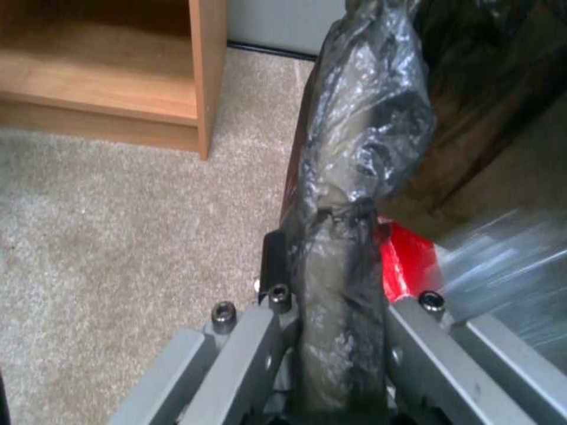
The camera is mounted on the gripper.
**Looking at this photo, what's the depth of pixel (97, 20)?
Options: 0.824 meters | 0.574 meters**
0.574 meters

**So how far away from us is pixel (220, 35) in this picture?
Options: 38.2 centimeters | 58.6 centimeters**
58.6 centimeters

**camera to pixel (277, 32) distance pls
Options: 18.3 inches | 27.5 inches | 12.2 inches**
27.5 inches

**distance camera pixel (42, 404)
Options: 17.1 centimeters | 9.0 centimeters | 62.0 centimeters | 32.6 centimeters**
32.6 centimeters

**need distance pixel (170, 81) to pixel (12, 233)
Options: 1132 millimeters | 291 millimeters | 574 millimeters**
291 millimeters

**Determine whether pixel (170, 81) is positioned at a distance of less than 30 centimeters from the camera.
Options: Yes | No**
No

